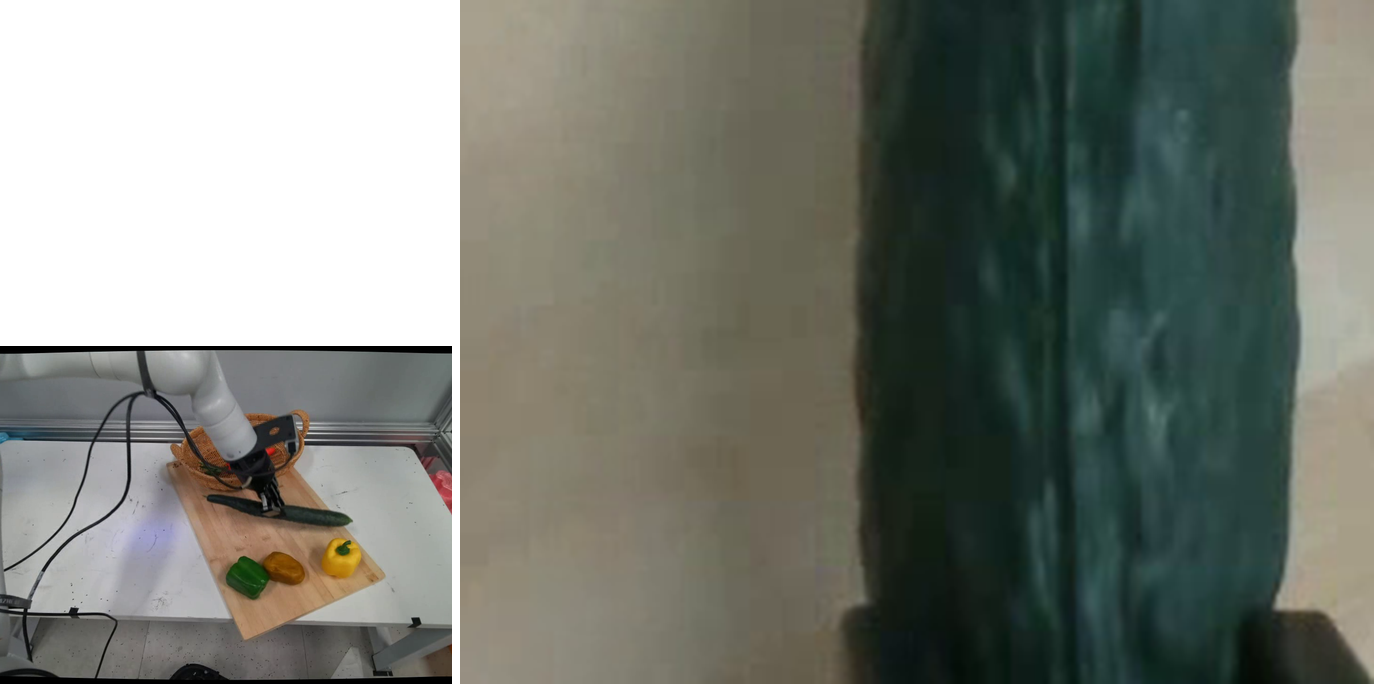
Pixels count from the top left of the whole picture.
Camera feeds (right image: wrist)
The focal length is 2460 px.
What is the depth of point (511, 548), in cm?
27.4
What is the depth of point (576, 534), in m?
0.275
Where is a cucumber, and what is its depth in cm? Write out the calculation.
Location: (1087, 104)
Opposite edges: (862, 227), (1294, 227)
Apparent span = 1294 - 862 = 432 px
Physical span ≈ 3.1 cm
Distance = focal length * physical span / apparent span = 2460 * 3.1 / 432 = 17.7 cm
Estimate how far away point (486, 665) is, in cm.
27.1
